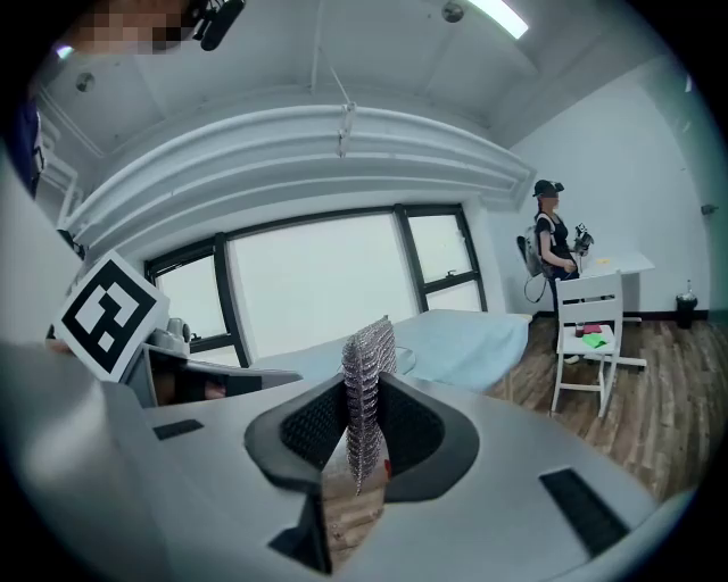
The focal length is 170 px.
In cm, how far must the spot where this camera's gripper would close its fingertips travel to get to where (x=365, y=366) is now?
2.1

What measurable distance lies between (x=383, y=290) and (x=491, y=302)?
1308 mm

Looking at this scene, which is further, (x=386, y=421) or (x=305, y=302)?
(x=305, y=302)

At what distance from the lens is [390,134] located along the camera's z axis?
0.947 metres

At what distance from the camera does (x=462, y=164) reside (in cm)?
134.2

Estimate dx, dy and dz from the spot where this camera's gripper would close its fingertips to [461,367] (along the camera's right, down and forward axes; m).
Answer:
(0.319, 0.194, 0.371)

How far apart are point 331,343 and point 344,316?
444 mm

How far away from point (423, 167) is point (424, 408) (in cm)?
188.3

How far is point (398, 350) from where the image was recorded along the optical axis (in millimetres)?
715

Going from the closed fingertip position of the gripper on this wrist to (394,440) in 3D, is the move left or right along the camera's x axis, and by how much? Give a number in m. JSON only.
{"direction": "right", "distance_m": 0.025}

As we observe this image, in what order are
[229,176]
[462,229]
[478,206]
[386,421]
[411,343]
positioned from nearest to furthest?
[386,421], [411,343], [229,176], [478,206], [462,229]

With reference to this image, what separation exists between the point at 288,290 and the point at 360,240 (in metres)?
0.791

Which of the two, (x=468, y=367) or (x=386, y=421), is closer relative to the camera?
(x=386, y=421)

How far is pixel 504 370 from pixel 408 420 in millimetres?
703

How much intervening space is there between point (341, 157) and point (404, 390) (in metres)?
1.426

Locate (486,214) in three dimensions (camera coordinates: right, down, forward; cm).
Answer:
(137.3, -85.5, 158.8)

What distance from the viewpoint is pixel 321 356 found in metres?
0.858

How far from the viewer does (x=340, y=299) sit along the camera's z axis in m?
1.500

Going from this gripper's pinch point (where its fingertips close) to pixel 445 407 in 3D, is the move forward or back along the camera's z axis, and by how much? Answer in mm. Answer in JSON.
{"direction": "back", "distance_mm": 47}

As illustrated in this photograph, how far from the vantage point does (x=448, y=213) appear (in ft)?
5.818

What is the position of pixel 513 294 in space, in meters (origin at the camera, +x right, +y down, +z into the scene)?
(1.732, 0.051, 1.611)

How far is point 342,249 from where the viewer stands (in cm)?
153.4

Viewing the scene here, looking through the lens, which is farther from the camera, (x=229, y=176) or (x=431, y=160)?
(x=431, y=160)

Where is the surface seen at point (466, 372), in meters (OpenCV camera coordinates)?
(0.334, 0.265, 0.476)

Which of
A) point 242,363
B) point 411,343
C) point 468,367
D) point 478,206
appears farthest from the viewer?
point 478,206

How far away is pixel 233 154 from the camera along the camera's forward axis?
0.725m

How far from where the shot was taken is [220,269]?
3.857 ft
